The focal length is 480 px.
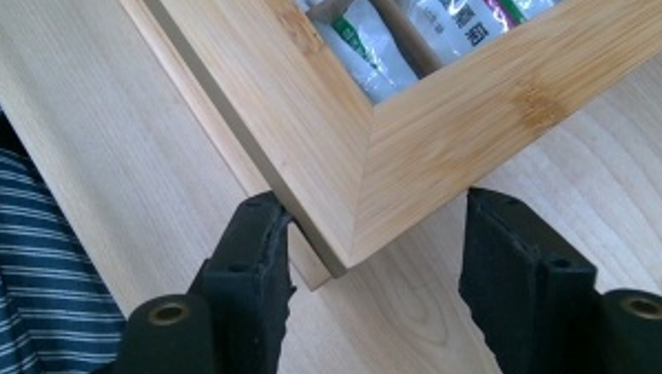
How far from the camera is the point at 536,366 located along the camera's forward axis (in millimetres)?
74

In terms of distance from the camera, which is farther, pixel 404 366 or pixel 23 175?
pixel 23 175

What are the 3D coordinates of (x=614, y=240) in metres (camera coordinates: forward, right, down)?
(0.229, 0.137, 0.026)

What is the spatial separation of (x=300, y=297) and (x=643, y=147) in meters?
0.185

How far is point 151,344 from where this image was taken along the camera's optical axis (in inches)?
2.42

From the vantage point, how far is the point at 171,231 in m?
0.233

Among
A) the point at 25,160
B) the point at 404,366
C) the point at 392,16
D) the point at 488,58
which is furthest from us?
the point at 25,160

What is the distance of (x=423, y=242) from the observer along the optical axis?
0.756 feet

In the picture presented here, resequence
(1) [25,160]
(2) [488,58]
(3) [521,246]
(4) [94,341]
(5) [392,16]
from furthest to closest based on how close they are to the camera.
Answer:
(1) [25,160] → (4) [94,341] → (5) [392,16] → (2) [488,58] → (3) [521,246]

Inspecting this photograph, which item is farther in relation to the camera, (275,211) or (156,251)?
(156,251)

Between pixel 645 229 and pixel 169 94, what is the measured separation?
244mm

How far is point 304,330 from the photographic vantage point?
0.737 feet

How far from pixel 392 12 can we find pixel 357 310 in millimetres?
133

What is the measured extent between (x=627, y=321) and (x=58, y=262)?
26.8 cm

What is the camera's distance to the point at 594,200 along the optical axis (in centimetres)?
23.3

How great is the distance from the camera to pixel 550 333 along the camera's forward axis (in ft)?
0.237

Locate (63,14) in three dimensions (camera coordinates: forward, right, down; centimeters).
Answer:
(25.3, -14.0, -9.1)

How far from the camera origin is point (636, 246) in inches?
9.01

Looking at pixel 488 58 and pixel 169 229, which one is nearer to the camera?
pixel 488 58

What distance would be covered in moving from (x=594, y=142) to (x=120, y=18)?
0.821 ft

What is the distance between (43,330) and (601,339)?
0.868 feet

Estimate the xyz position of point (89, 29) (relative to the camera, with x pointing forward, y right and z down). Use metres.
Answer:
(0.251, -0.125, -0.082)

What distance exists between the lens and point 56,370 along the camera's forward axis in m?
0.247
